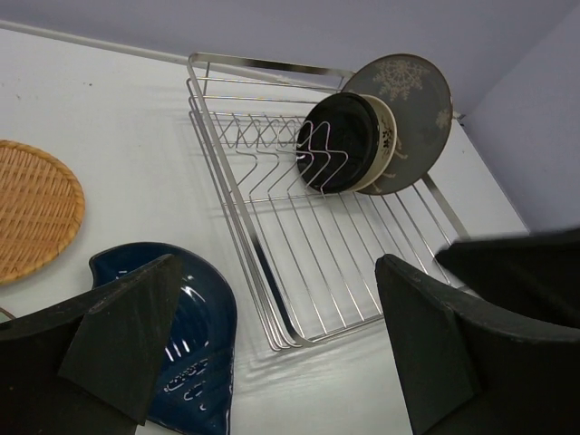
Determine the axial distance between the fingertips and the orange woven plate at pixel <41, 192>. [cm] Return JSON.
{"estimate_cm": 18.9}
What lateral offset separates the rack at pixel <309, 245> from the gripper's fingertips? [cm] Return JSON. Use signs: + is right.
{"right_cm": 3.0}
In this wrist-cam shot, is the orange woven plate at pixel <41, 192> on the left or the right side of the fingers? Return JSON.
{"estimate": "left"}
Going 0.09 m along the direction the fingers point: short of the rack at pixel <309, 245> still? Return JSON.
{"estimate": true}
